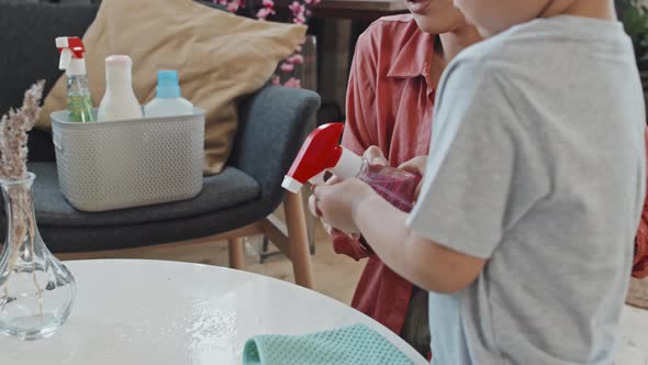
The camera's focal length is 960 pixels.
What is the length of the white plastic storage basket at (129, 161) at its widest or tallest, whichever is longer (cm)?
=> 28.5 centimeters
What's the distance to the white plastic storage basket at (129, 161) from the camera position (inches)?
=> 74.0 inches
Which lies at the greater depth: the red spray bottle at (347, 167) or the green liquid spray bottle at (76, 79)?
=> the green liquid spray bottle
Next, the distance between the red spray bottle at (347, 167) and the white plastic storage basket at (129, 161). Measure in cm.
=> 77.8 centimeters
